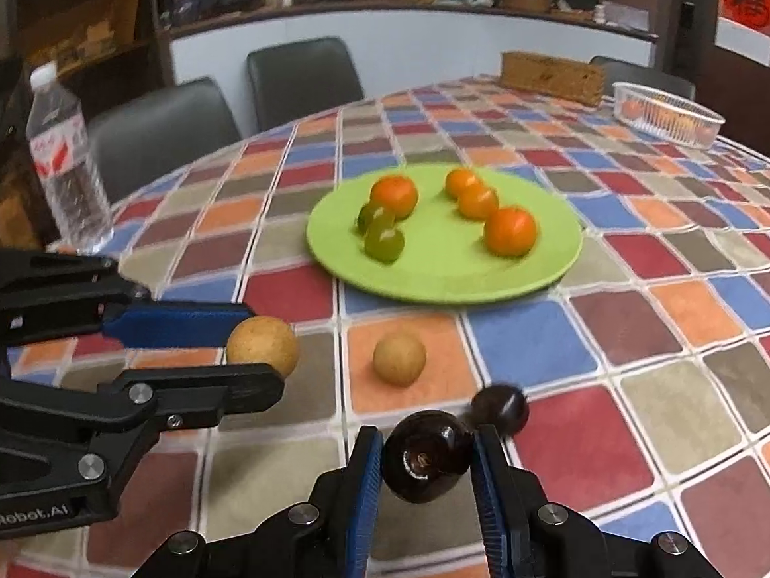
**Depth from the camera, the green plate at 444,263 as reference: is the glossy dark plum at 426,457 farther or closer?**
Closer.

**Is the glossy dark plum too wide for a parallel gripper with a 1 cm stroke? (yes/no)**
Yes.

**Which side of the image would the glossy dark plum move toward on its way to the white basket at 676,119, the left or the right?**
Right.

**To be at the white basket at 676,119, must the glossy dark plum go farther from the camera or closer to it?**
Farther.

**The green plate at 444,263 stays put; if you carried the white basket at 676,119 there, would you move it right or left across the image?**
Left.

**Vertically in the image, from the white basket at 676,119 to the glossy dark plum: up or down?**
Down.

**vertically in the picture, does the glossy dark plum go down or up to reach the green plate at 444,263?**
Up.

